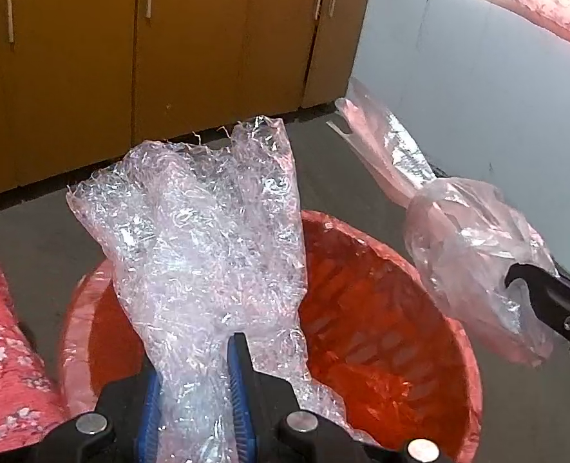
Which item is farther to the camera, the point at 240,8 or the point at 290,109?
the point at 290,109

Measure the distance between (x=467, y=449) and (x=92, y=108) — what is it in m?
1.11

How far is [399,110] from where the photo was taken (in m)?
1.75

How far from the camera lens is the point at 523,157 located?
4.684ft

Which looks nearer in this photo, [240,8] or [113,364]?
[113,364]

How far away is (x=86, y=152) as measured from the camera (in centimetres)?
103.9

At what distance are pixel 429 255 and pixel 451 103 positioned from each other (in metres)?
1.65

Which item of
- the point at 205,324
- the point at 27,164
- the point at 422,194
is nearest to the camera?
the point at 205,324

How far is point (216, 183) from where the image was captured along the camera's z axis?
0.14 metres

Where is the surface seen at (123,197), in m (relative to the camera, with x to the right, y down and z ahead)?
(-0.062, -0.014, 0.144)

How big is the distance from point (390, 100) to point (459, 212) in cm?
176.5

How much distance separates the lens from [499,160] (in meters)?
1.51

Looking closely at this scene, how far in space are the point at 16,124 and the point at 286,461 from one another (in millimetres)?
1053

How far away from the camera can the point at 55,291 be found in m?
0.79

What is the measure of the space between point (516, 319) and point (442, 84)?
1.68m

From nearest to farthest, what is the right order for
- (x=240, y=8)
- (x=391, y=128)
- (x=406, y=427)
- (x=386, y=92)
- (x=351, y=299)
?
(x=391, y=128) → (x=406, y=427) → (x=351, y=299) → (x=240, y=8) → (x=386, y=92)

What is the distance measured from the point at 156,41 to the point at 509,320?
112.5cm

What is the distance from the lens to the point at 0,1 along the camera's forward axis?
607 mm

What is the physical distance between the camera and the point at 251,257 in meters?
0.14

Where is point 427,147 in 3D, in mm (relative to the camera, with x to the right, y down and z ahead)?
(667, -380, 1727)

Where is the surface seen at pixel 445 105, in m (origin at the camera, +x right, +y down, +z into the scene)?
(0.723, -0.541, 1.588)

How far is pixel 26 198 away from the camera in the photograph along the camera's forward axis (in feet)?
3.22

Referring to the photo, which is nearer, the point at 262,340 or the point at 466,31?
the point at 262,340
